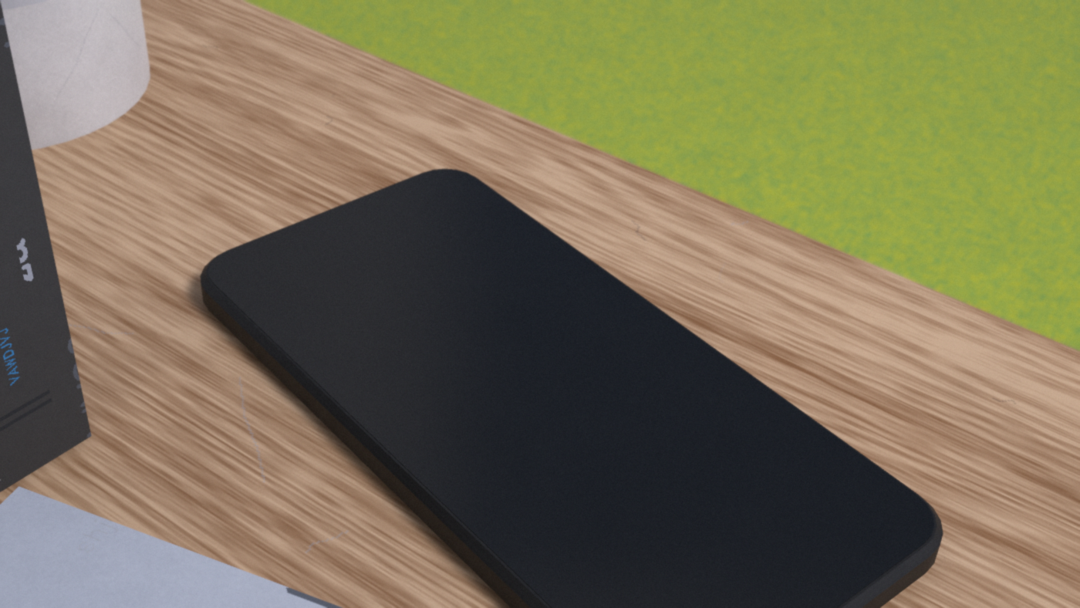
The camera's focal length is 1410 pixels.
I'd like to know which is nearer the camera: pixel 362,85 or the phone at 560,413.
the phone at 560,413
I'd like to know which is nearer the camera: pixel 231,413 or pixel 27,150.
pixel 27,150
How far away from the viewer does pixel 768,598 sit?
approximately 25.0 centimeters
